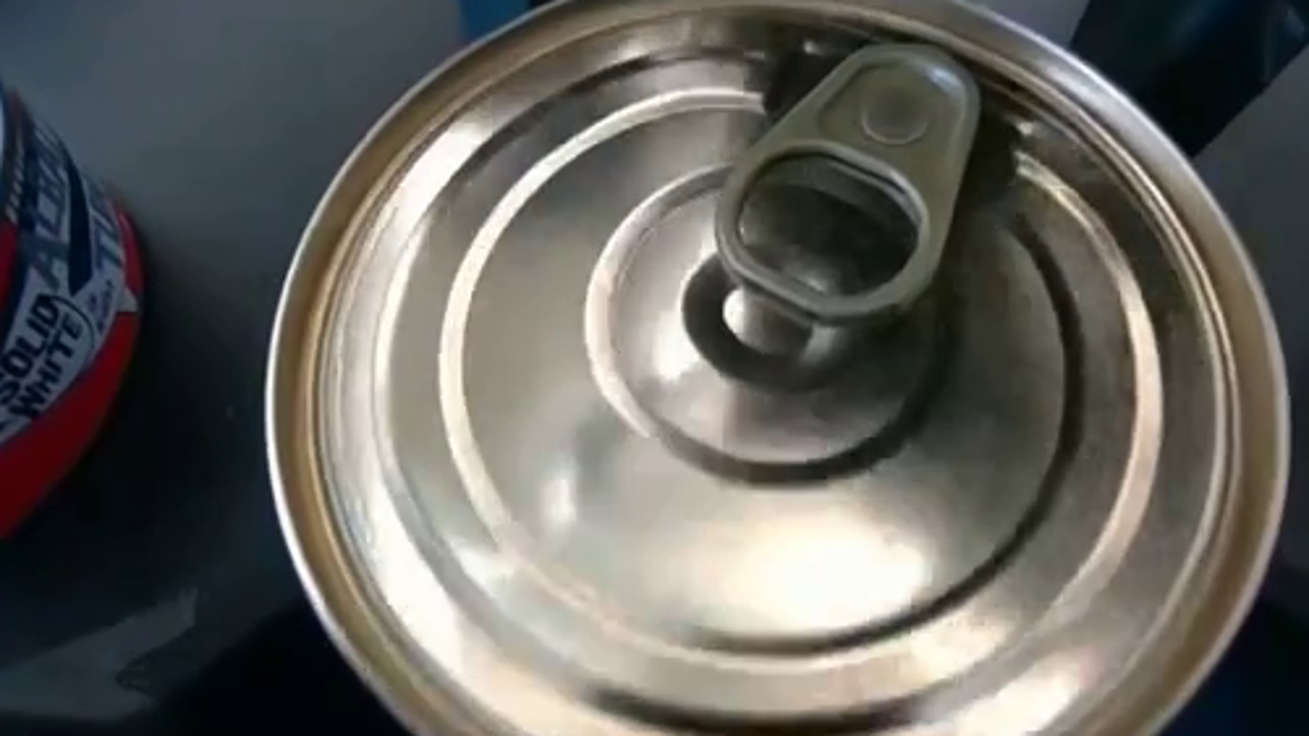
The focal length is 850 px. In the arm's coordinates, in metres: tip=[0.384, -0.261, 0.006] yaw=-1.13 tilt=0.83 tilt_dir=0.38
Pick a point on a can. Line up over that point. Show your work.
Can: at (778, 391)
Going straight down, the gripper lands at: (745, 520)
Error right in the image ≈ -0.001 m
Error up in the image ≈ 0.002 m
Image right, in the arm's axes = (cos(yaw), sin(yaw)) = (cos(-1.13), sin(-1.13)) = (0.427, -0.904)
Image up, in the arm's axes = (-sin(yaw), cos(yaw)) = (0.904, 0.427)
Move = error right × image right + error up × image up = -0.001 × (0.427, -0.904) + 0.002 × (0.904, 0.427) = (0.001, 0.002) m
Target = tip + move = (0.384, -0.261) + (0.001, 0.002) = (0.385, -0.259) m
Distance to move = √(0.001² + 0.002²) = 0.002 m
Already lined up (within 0.02 m)? 0.002 < 0.02, so yes
